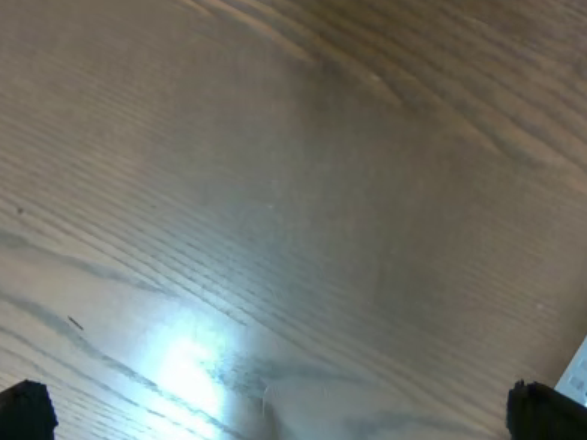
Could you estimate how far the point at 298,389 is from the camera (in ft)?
1.126

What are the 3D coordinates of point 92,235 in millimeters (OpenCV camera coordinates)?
(-139, 10, 332)

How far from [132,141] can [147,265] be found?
8.5 centimetres

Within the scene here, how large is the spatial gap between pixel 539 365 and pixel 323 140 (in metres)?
0.219

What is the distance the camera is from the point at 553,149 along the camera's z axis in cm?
33.4

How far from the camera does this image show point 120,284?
335 mm

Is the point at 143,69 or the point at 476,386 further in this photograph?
the point at 476,386

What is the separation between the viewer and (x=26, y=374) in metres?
0.339

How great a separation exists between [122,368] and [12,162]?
0.162 metres

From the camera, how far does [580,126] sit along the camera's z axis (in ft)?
1.092

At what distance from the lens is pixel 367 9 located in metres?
0.324

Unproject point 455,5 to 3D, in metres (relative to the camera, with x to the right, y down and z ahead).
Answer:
(0.105, -0.140, 0.325)

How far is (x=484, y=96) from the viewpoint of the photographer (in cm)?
33.0

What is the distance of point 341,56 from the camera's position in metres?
0.326

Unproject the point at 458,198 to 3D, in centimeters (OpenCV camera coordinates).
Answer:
(11.1, -1.4, 33.5)

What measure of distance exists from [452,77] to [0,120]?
1.001 ft

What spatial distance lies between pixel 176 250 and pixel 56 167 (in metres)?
0.099

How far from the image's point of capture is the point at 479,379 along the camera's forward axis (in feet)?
1.131

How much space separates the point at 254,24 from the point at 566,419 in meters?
0.301
